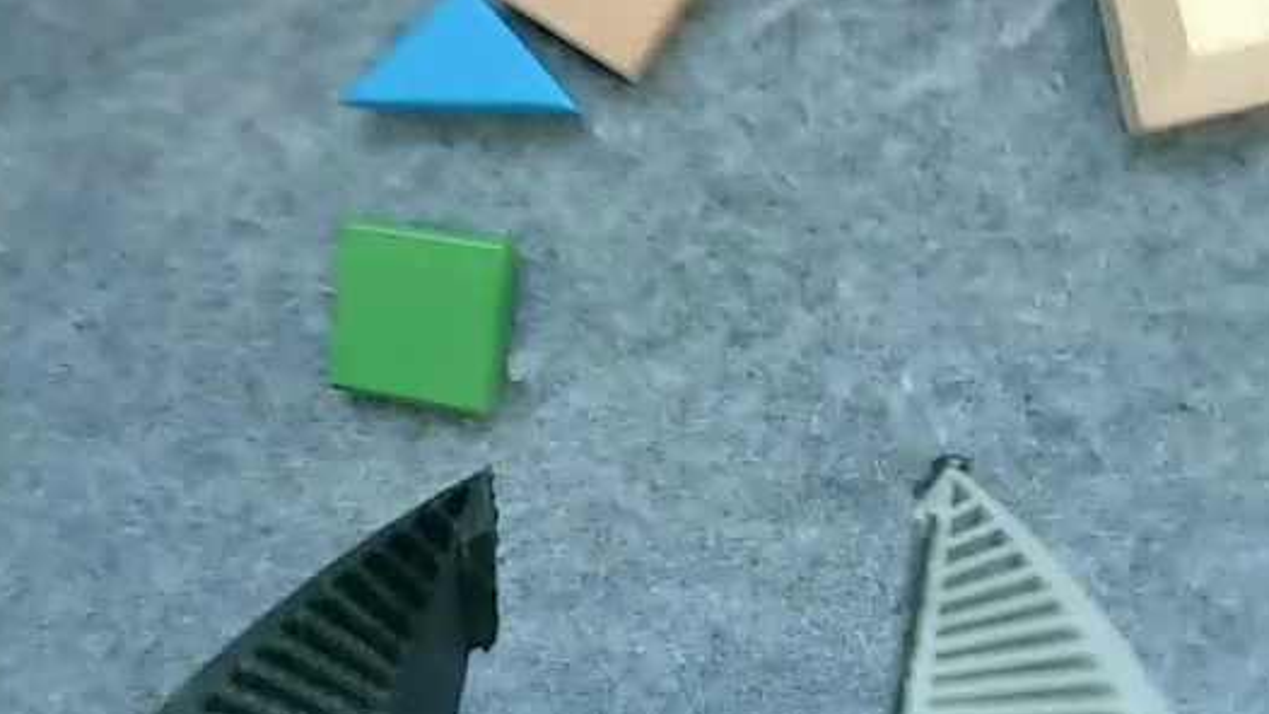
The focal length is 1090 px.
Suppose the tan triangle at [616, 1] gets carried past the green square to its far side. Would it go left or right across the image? left
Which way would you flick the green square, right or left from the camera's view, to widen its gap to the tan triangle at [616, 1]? left
